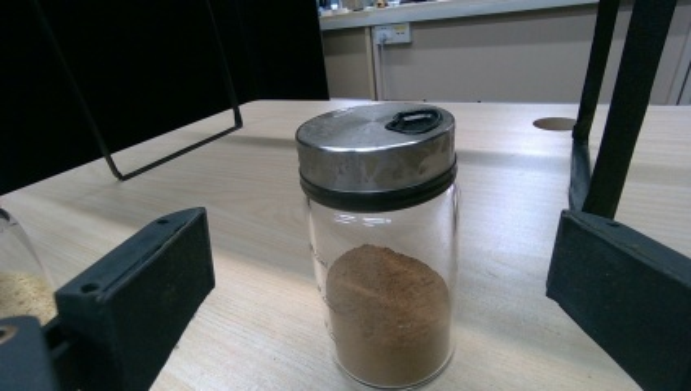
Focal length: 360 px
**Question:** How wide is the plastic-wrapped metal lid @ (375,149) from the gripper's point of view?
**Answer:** 50 millimetres

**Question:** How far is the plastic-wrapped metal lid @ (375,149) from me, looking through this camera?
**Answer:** 102 millimetres

